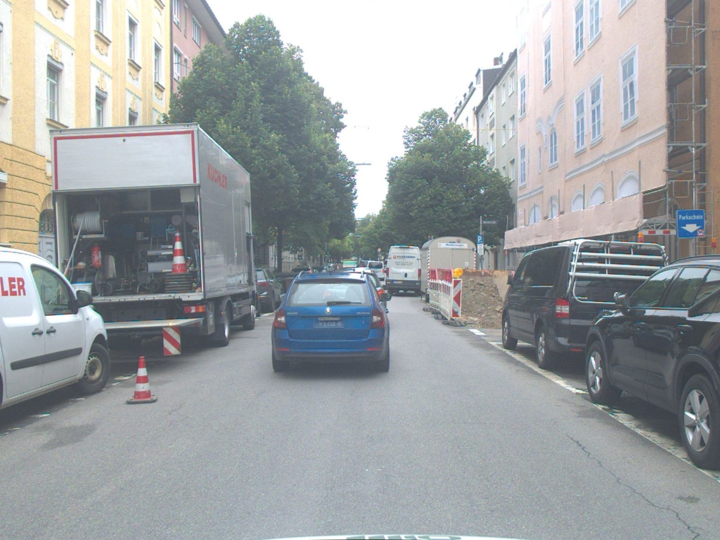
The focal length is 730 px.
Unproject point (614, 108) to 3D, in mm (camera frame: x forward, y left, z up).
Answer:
(23984, -8446, 5097)

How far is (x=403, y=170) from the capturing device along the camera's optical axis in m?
46.1

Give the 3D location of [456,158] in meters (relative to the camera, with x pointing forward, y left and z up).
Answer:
(45.62, -6.12, 6.68)

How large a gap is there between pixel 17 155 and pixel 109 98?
25.3 ft

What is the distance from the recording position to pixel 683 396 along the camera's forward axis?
617 cm

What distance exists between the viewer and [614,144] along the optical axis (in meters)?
24.0

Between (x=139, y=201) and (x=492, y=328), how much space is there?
960 centimetres

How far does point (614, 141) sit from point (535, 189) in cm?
1129

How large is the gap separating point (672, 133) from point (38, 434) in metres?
21.7

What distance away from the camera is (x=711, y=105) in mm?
20094

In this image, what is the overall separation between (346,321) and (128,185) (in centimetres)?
495

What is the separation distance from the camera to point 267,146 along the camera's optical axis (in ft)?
95.3

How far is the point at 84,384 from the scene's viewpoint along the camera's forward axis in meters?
8.64

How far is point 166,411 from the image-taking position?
8.05 metres

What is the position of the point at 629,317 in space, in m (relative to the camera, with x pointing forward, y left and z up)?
(7.61, -2.83, -0.48)

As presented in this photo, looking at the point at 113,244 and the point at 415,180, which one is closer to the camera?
the point at 113,244

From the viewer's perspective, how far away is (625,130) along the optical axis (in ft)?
75.5

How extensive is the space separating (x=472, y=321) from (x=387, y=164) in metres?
28.7

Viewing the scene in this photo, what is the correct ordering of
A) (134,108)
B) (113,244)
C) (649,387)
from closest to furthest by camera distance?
1. (649,387)
2. (113,244)
3. (134,108)

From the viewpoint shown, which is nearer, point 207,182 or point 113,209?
point 207,182

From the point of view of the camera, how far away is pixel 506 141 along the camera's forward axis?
49975 mm

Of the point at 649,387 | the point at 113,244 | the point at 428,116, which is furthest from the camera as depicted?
the point at 428,116

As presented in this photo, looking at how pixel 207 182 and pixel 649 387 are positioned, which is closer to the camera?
pixel 649 387
